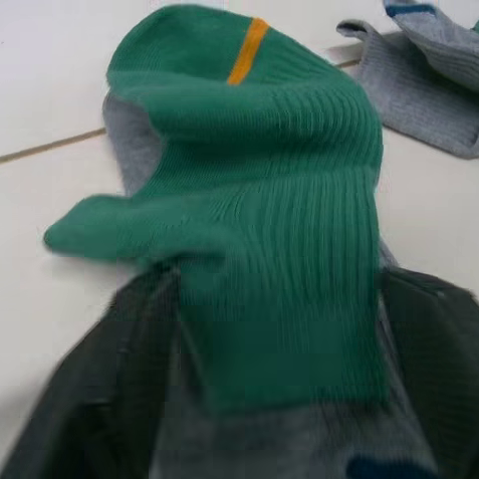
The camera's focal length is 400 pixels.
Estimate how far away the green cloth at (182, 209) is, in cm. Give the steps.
True size ≈ 8.4 cm
Edges: (71, 211), (374, 206)
Size in pixels = √((374 − 71)² + (211 − 206)²) = 303 px
Distance = focal length × true size ÷ size in pixels = 400 × 8.4 ÷ 303 = 11.1 cm
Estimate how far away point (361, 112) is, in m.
0.11
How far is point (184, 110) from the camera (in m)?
0.11
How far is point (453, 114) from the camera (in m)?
0.17
